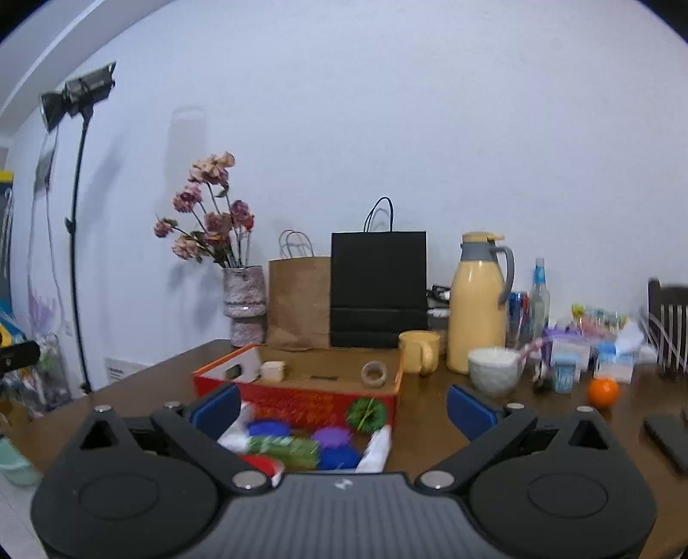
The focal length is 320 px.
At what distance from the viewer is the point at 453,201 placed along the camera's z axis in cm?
84.3

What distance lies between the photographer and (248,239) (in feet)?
3.188

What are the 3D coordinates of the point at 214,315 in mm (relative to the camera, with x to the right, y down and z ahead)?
(-460, 18, 1061)

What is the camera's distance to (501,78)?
0.737 m

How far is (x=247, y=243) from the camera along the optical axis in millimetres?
979

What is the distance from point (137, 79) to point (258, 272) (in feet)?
4.246

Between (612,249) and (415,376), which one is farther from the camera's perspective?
(612,249)

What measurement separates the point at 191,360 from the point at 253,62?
1.069m

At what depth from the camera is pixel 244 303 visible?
89.6 centimetres

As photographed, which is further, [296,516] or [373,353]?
[373,353]

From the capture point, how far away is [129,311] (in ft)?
3.809

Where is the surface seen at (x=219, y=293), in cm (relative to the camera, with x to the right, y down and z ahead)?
(-43.2, -5.9, 104.5)

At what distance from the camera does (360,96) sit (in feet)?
2.779

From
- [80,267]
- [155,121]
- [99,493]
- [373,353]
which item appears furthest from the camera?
[80,267]

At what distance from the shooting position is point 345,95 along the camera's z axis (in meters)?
0.855

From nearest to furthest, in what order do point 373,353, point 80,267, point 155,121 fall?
point 373,353, point 155,121, point 80,267

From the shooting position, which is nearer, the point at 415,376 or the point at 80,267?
the point at 415,376

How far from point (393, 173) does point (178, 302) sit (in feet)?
2.895

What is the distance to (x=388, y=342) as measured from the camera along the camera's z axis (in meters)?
0.822

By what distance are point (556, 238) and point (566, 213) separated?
9.1 cm

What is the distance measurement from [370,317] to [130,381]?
0.619m

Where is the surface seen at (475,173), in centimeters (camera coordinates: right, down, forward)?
(37.9, -39.7, 81.5)

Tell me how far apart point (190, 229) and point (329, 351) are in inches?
29.07
